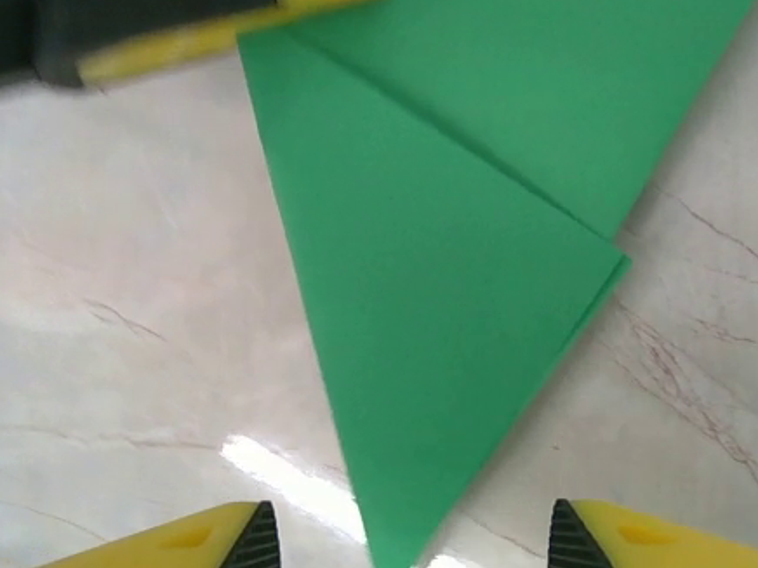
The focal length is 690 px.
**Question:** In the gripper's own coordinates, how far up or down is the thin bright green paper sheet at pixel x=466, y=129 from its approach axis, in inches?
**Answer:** 1.4 in up

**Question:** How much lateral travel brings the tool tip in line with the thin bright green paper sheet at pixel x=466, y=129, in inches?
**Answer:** 0.5 in right

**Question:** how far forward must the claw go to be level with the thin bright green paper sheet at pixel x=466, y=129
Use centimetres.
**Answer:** about 7.6 cm

